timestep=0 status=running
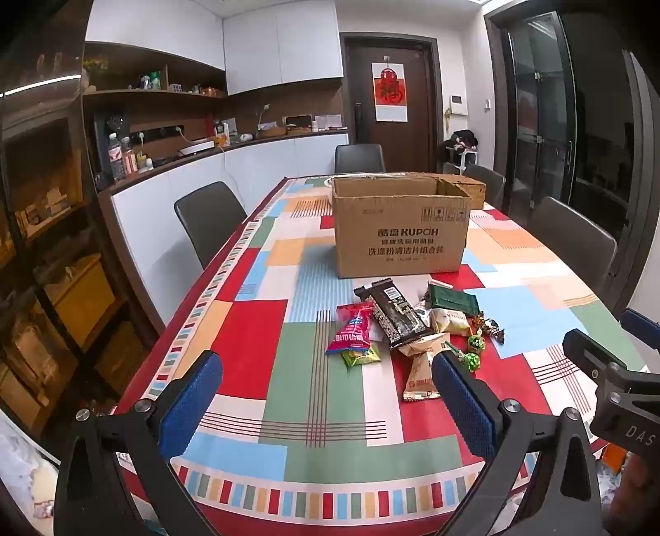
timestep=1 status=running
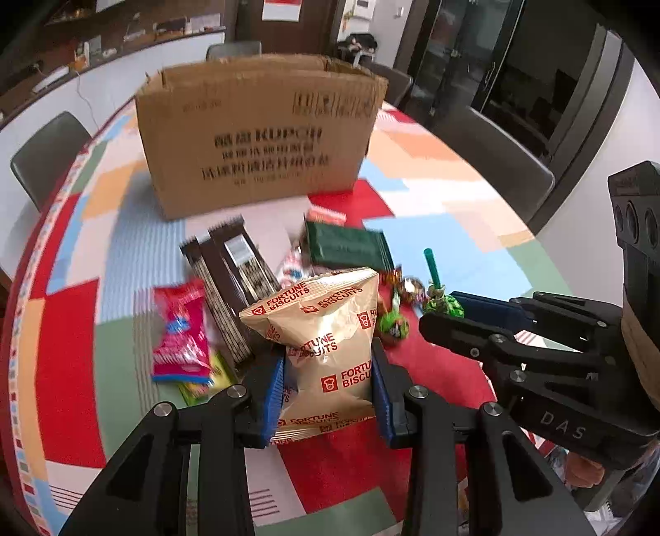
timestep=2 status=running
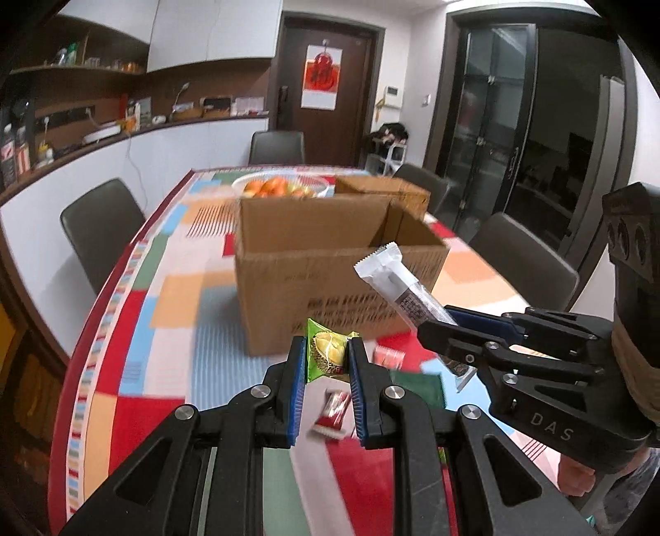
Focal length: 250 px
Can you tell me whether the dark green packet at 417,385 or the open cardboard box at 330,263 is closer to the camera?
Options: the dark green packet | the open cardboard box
the open cardboard box
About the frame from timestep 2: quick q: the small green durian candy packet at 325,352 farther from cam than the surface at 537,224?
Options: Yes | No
No
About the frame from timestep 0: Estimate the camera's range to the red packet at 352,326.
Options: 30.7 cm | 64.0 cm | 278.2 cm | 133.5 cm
30.7 cm
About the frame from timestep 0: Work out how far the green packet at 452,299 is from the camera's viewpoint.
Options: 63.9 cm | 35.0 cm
35.0 cm
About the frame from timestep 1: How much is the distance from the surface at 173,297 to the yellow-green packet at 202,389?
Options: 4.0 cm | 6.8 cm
6.8 cm
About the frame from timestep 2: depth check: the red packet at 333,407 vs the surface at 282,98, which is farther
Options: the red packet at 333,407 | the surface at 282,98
the surface at 282,98
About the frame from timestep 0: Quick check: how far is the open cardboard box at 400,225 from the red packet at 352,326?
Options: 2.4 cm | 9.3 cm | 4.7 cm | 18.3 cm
18.3 cm
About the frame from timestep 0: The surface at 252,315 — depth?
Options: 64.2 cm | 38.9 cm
38.9 cm
